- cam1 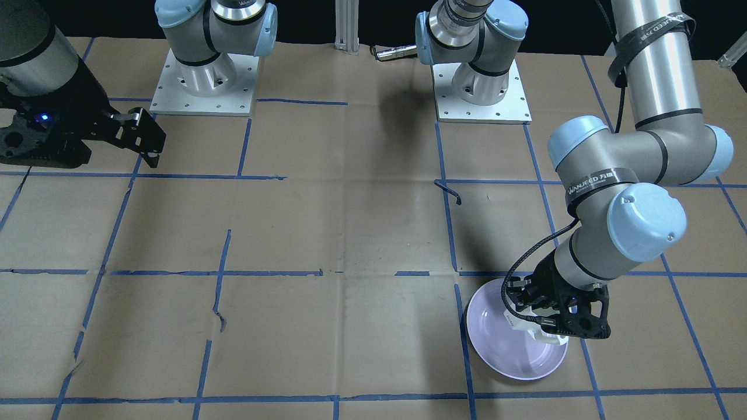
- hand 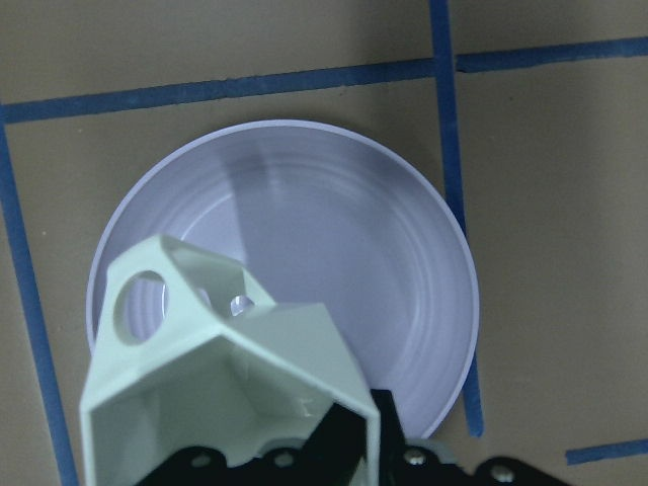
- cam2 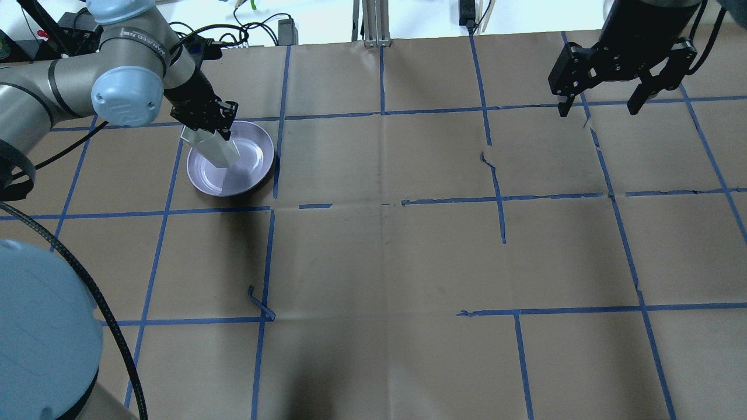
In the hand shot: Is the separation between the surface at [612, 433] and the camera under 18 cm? no
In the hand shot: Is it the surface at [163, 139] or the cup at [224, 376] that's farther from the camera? the surface at [163, 139]
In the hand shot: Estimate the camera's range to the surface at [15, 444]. 26.5 cm
